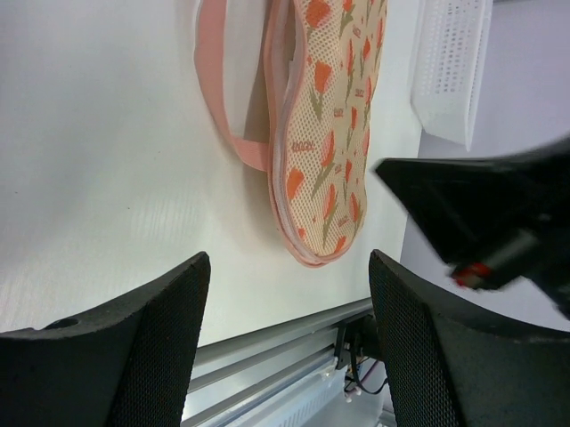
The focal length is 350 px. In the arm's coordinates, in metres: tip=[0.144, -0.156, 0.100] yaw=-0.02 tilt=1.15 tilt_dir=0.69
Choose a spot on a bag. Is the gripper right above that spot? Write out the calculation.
Bag: pixel (319, 91)
Spot straight below the gripper: (143, 227)
Gap right in the image: about 0.116 m
Gap up in the image: about 0.079 m
Image right, in the arm's axes = (cos(yaw), sin(yaw)) = (cos(-0.02), sin(-0.02)) = (1.000, -0.020)
Image up, in the arm's axes = (-sin(yaw), cos(yaw)) = (0.020, 1.000)
Move = gap right * image right + gap up * image up = 0.116 * (1.000, -0.020) + 0.079 * (0.020, 1.000) = (0.118, 0.077) m
New position = tip + move = (0.144, -0.156) + (0.118, 0.077) = (0.262, -0.079) m
Length of the move = sqrt(0.118^2 + 0.077^2) = 0.141 m
Lined up (within 0.02 m)? 0.141 >= 0.02, so no
